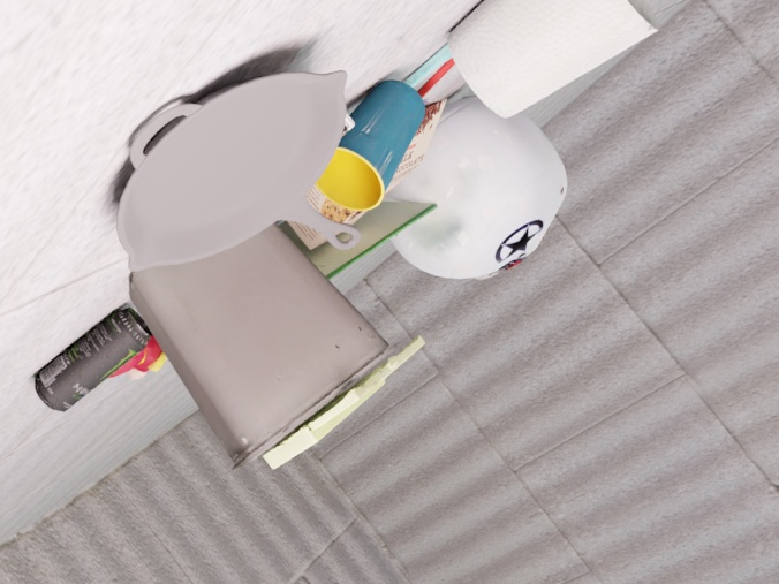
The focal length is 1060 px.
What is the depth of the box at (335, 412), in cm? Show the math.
Opposite edges: (267, 465), (424, 344)
Actual size ≈ 20.5 cm
Size in pixels = √((424 − 267)² + (465 − 344)²) = 198 px
Depth = focal length × actual size / size in pixels = 1060 × 20.5 / 198 = 109.7 cm
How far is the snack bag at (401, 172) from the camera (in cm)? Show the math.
Opposite edges: (293, 233), (448, 99)
Actual size ≈ 23.4 cm
Size in pixels = √((448 − 293)² + (233 − 99)²) = 205 px
Depth = focal length × actual size / size in pixels = 1060 × 23.4 / 205 = 121.0 cm
